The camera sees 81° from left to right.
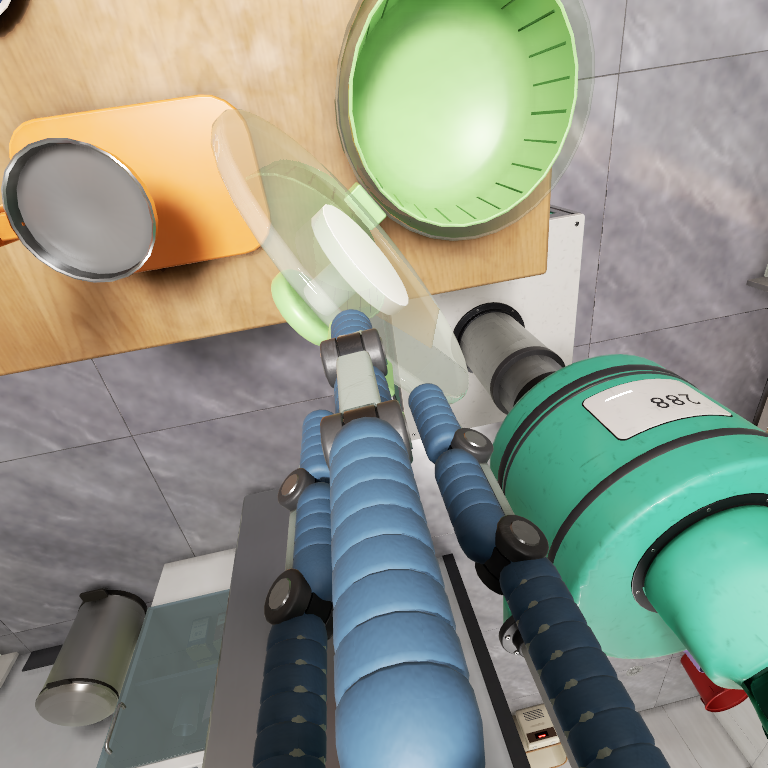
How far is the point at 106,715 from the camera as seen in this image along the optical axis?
1557 millimetres

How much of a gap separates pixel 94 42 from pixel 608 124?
1283mm

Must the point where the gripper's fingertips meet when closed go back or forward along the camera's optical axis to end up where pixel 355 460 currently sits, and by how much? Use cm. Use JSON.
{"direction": "back", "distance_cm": 9.6}

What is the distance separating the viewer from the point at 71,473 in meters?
1.50

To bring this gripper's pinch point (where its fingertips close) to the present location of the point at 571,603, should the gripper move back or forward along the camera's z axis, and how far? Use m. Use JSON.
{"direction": "back", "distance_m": 0.068}

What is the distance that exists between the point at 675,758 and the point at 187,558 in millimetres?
3410

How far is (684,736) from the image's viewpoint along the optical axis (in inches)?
118.40

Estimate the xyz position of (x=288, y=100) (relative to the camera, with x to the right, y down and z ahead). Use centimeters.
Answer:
(-10.1, -30.1, 47.4)

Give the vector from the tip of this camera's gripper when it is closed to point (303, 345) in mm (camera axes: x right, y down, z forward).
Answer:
(-250, -129, 1238)

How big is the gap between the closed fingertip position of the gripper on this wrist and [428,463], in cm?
159.7

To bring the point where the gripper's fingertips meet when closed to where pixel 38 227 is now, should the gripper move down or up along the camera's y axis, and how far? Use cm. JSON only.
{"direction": "up", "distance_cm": 13.4}

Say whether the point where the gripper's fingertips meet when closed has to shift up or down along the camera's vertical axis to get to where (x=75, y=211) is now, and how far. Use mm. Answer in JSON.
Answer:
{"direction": "up", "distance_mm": 148}

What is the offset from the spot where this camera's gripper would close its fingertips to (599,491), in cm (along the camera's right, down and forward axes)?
(24.8, 11.4, 32.5)

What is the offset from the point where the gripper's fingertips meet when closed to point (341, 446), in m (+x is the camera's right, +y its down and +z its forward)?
(-0.002, 0.005, -0.091)

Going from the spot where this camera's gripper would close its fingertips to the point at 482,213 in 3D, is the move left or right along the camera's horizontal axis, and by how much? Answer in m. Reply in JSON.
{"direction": "right", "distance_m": 0.111}

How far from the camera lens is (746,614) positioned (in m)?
0.42

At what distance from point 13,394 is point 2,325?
104.1 cm

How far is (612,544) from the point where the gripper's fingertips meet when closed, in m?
0.42

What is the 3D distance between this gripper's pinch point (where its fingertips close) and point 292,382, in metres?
1.33

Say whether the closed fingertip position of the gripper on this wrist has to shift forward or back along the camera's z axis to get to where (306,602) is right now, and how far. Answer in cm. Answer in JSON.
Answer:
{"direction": "back", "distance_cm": 5.6}
